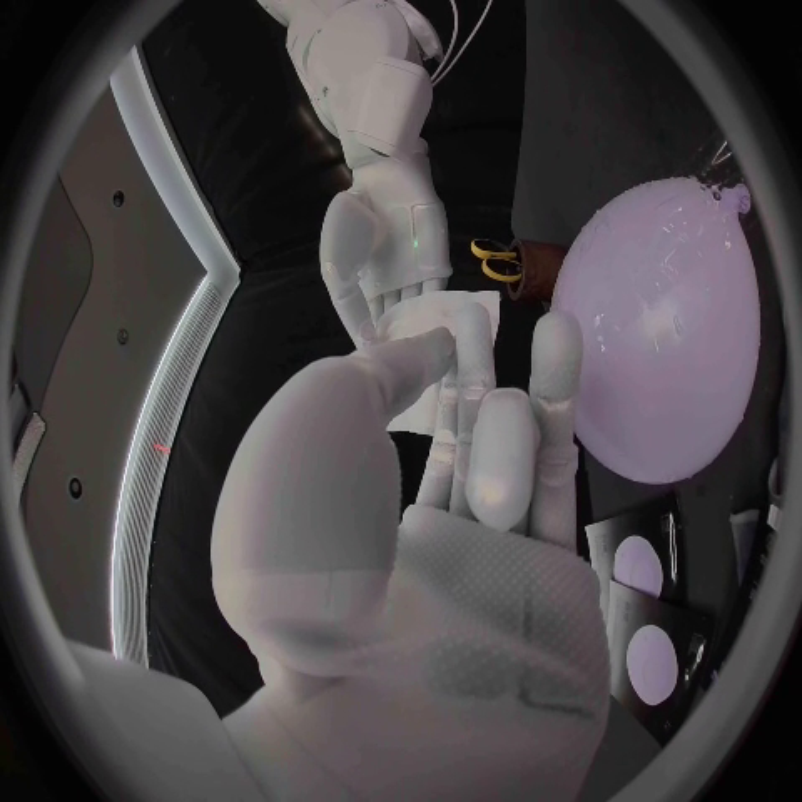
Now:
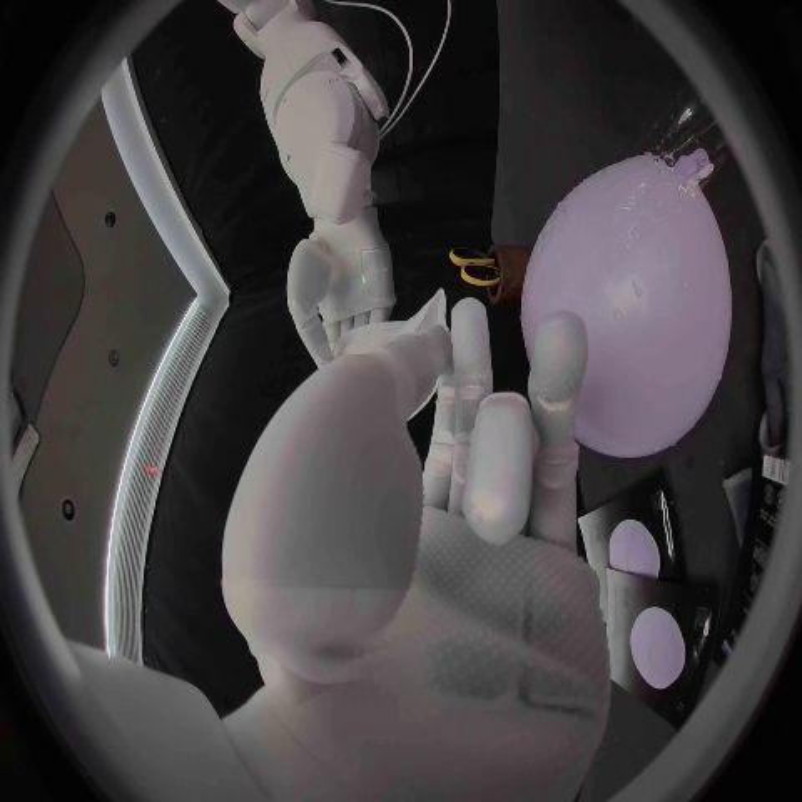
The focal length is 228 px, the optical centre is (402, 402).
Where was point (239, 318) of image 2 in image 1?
[250, 296]
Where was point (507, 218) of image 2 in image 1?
[529, 210]
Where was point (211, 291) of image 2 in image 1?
[221, 269]
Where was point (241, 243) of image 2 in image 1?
[253, 220]
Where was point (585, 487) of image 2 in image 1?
[594, 497]
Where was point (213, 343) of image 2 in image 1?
[222, 321]
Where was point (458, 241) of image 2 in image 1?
[475, 228]
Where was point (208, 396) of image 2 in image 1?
[217, 374]
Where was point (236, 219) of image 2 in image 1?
[248, 197]
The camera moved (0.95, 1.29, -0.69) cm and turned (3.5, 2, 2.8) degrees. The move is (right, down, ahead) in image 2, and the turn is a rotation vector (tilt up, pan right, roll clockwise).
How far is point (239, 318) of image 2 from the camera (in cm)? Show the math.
Same point in image 1: (250, 296)
Lens distortion: too large to triangulate
Depth ≈ 119.4 cm
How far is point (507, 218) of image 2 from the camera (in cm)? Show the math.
Same point in image 1: (529, 210)
Lens distortion: too large to triangulate
Depth ≈ 45.6 cm
